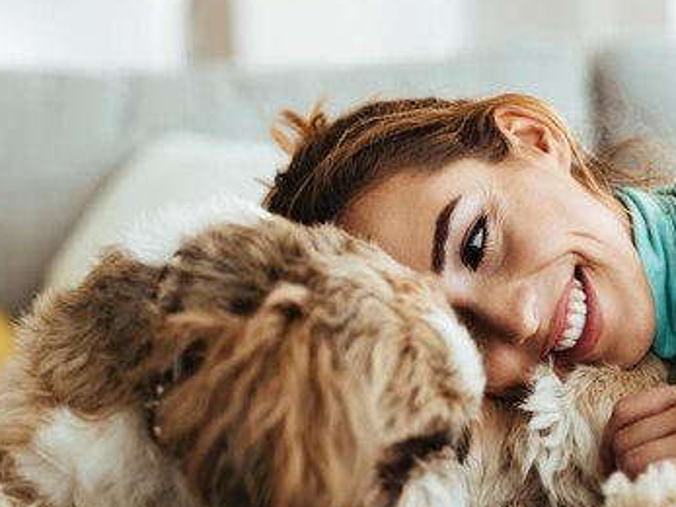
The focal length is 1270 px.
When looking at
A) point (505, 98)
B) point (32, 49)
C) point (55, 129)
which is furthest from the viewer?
point (32, 49)

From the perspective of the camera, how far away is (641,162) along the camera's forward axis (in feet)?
7.83

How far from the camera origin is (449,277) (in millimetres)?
1602

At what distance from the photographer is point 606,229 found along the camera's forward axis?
178 centimetres

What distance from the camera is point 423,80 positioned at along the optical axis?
331 cm

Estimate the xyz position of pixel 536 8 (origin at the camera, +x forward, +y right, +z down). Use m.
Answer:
(5.38, 0.83, -1.02)

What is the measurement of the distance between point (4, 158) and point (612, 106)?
158cm

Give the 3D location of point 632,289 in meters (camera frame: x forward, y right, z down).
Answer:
(1.72, 0.39, 0.05)

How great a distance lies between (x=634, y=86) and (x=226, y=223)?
2063 mm

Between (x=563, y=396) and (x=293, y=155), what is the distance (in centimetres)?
68

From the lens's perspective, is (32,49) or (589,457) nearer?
(589,457)

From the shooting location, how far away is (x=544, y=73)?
3.33 metres

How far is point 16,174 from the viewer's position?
3.32 meters

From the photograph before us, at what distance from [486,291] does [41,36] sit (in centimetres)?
554

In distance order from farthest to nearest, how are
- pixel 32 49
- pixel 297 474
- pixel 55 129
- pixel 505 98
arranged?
1. pixel 32 49
2. pixel 55 129
3. pixel 505 98
4. pixel 297 474

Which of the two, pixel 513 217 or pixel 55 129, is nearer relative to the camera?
pixel 513 217

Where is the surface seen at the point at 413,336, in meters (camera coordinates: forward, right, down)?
(1.31, 0.08, 0.09)

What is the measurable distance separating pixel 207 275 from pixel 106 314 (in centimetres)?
16

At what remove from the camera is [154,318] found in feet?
4.31

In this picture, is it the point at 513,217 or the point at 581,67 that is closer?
the point at 513,217

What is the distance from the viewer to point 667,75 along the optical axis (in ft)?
10.5

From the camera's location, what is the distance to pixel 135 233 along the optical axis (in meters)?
1.49

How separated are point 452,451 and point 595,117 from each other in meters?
2.01
